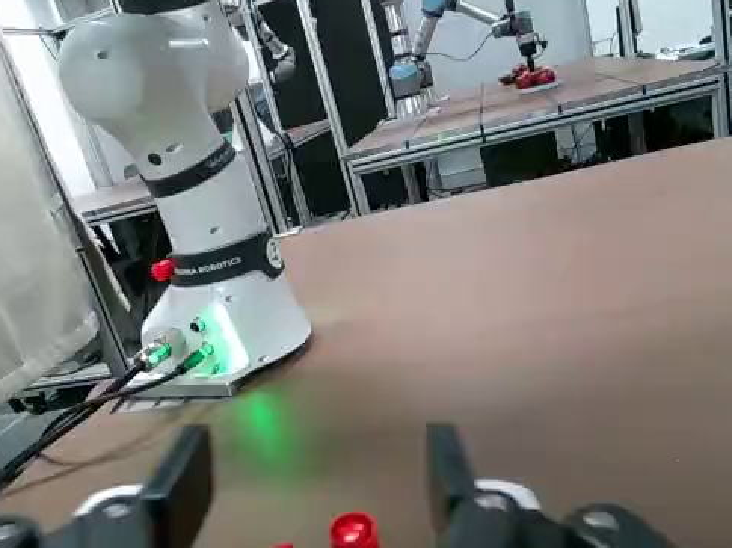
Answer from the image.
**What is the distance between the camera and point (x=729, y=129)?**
about 167 centimetres

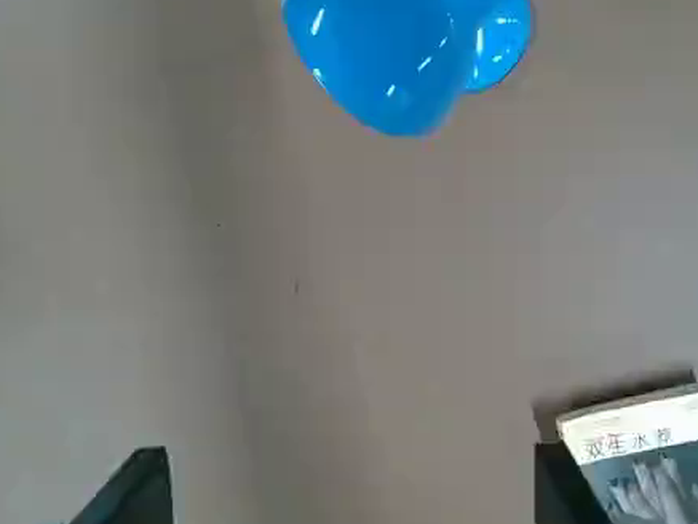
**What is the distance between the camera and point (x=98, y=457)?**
about 66 centimetres

